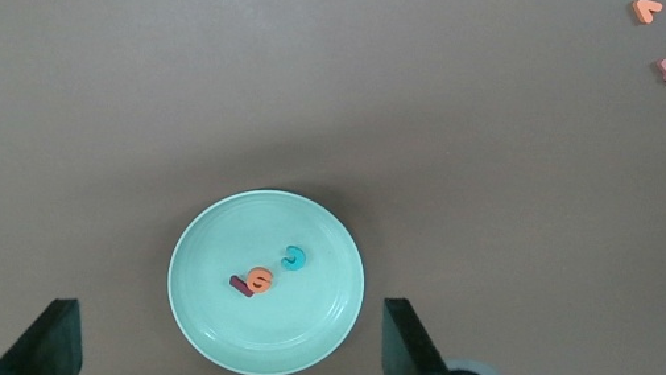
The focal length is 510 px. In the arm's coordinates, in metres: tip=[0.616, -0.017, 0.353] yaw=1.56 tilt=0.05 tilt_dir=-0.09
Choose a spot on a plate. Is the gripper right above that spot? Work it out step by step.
Plate: pixel (277, 332)
Spot straight below the gripper: (256, 129)
Error right in the picture ≈ 0.017 m
Error up in the picture ≈ -0.213 m
Picture right, in the arm's axes = (cos(yaw), sin(yaw)) = (cos(1.56), sin(1.56)) = (0.011, 1.000)
Picture up, in the arm's axes = (-sin(yaw), cos(yaw)) = (-1.000, 0.011)
Move = error right · picture right + error up · picture up = 0.017 · (0.011, 1.000) + (-0.213) · (-1.000, 0.011) = (0.213, 0.015) m
New position = tip + move = (0.616, -0.017) + (0.213, 0.015) = (0.829, -0.002) m
Distance to move = √(0.213² + 0.015²) = 0.214 m
Lined up (within 0.02 m)? 0.214 ≥ 0.02, so no
